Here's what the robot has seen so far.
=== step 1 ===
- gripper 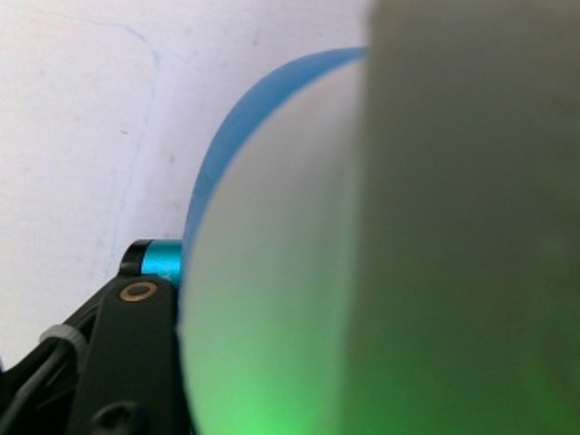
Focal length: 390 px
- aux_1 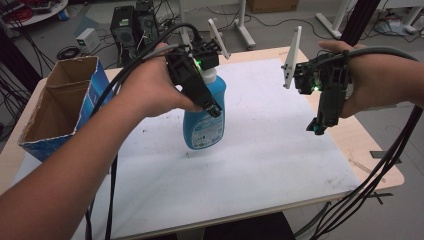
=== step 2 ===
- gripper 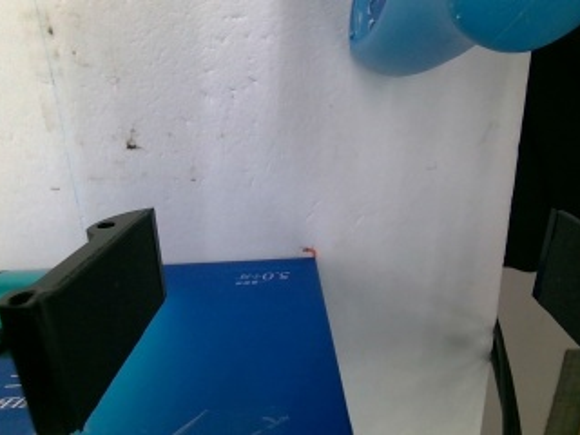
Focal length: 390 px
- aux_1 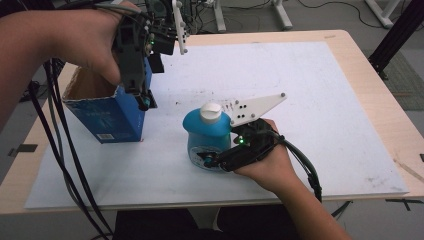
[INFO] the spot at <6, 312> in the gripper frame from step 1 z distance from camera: 28 cm
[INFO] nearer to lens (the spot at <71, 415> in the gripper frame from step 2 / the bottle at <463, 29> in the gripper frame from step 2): the spot at <71, 415> in the gripper frame from step 2
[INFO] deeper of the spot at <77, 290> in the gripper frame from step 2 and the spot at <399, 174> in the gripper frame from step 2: the spot at <399, 174> in the gripper frame from step 2
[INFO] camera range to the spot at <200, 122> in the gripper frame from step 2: 25 cm
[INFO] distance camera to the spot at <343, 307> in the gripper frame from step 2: 29 cm
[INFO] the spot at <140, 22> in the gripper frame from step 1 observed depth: 29 cm
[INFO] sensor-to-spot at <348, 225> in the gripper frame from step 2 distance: 27 cm
